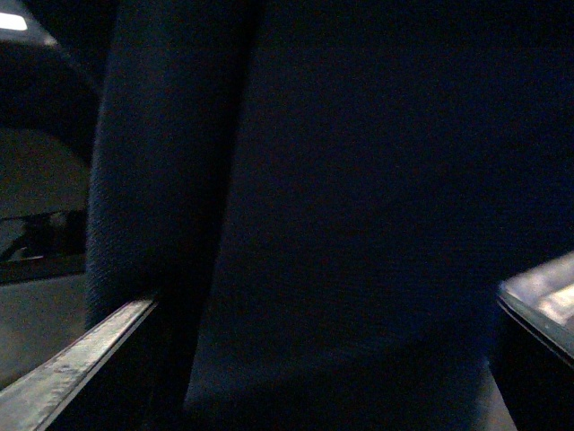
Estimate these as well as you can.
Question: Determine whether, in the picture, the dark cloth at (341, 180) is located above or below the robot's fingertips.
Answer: above

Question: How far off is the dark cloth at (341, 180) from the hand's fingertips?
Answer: around 33 millimetres

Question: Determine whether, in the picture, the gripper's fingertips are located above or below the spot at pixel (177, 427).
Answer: above

